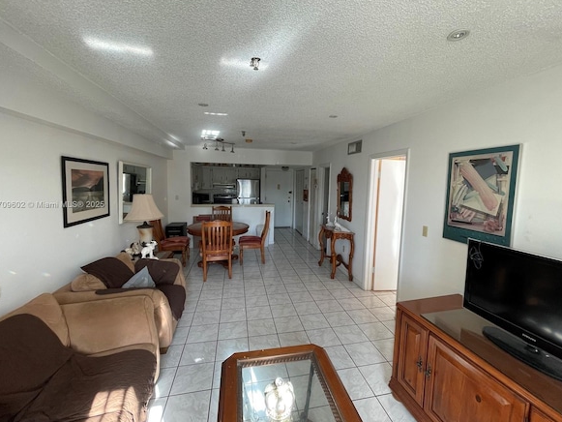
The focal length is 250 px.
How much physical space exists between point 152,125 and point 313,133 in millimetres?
2244

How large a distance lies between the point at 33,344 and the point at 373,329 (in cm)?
277

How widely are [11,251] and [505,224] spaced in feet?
11.2

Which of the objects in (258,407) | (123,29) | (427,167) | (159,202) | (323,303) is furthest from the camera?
(159,202)

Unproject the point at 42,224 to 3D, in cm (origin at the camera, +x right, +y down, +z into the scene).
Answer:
(-186, 10, 204)

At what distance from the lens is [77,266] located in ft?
8.23

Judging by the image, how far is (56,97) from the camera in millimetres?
1973

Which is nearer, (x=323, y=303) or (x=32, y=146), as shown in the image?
(x=32, y=146)

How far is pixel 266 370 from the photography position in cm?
161

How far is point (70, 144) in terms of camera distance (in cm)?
236

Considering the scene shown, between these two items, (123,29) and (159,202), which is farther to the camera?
(159,202)

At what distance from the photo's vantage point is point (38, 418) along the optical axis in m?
1.25

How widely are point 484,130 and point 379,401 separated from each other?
7.18 ft

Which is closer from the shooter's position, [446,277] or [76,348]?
[76,348]

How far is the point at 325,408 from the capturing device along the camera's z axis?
1387 millimetres

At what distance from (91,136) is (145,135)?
1.17 m

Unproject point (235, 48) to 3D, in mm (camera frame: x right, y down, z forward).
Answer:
(-252, -918, 1403)

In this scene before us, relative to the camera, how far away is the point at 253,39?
1.29 metres

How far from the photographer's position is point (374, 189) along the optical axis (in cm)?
354

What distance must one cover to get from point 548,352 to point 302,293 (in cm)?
266

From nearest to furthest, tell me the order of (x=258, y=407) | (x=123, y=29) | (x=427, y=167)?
(x=123, y=29) < (x=258, y=407) < (x=427, y=167)

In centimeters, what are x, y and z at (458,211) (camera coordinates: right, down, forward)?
(150, 0, 206)

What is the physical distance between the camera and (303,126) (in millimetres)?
3305
